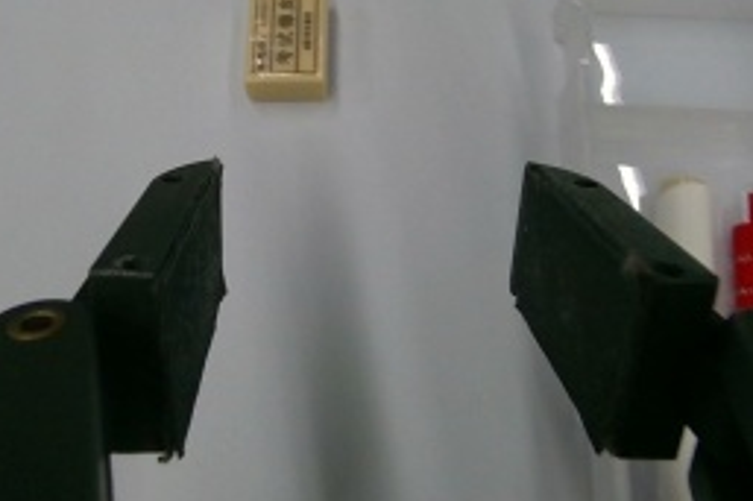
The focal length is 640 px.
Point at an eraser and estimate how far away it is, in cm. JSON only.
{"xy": [288, 39], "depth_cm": 17.8}
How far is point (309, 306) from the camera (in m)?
0.164
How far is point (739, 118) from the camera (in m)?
0.175
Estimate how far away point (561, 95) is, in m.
0.181
